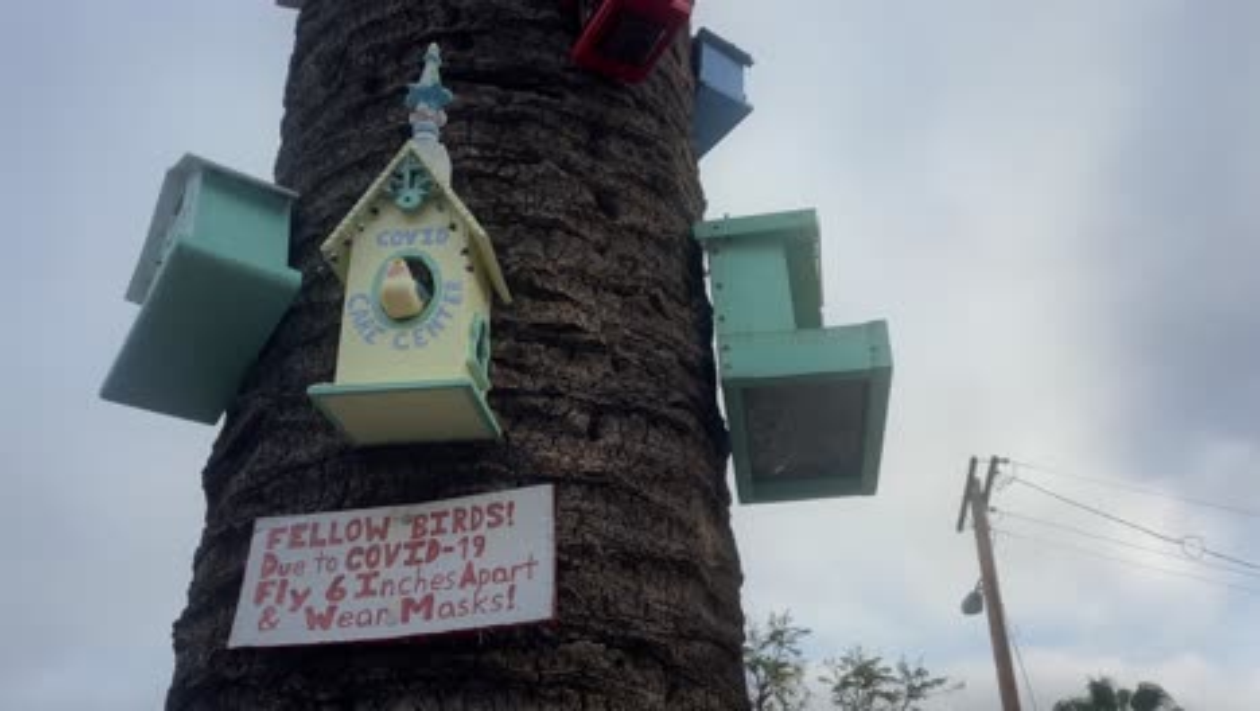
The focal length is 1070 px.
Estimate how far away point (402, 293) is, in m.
1.688
